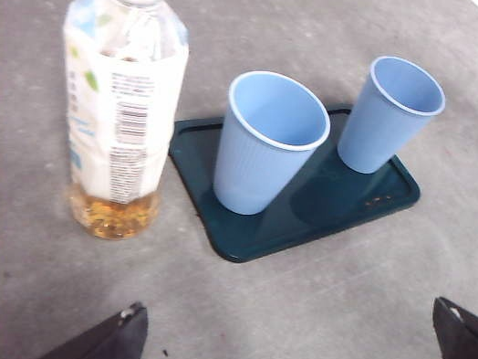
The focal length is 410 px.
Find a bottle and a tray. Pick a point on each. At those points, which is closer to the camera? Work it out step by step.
Bottle: pixel (125, 38), depth: about 20.7 cm
Tray: pixel (327, 198), depth: about 44.1 cm
Compare the depths: 20.7 < 44.1
Answer: bottle
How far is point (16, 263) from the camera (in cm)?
29.6
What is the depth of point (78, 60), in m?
0.21
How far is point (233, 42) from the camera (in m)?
0.53
